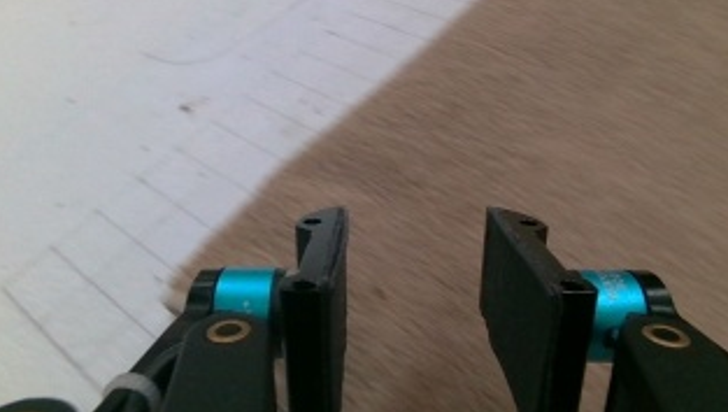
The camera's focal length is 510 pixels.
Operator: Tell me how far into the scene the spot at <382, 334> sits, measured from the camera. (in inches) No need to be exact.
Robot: 6 in
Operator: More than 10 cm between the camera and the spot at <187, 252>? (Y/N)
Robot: Y
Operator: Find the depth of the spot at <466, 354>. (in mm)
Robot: 143 mm
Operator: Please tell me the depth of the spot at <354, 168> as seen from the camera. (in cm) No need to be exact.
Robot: 19 cm
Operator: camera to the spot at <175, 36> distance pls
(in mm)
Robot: 264 mm
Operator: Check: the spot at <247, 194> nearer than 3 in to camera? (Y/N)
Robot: N
